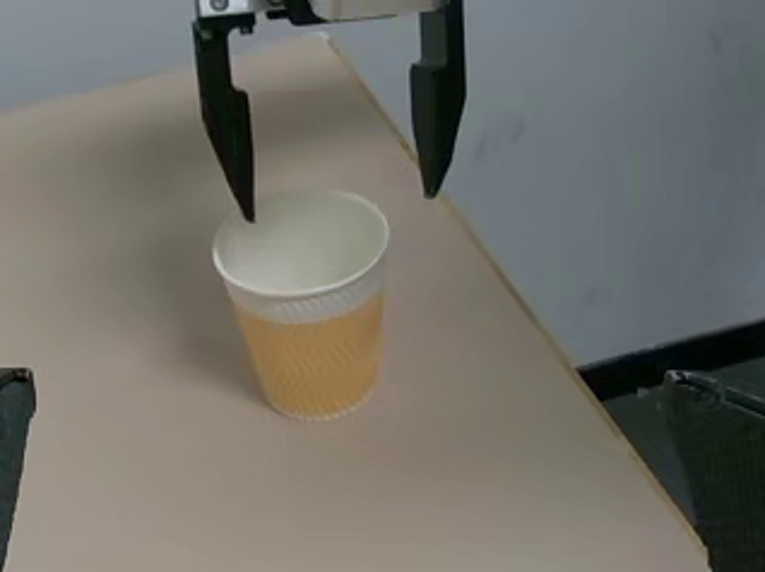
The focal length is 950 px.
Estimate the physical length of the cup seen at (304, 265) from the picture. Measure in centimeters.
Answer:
9.6 cm
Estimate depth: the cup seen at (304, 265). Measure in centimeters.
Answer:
41.1 cm
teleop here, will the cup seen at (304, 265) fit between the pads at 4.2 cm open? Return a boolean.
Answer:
false
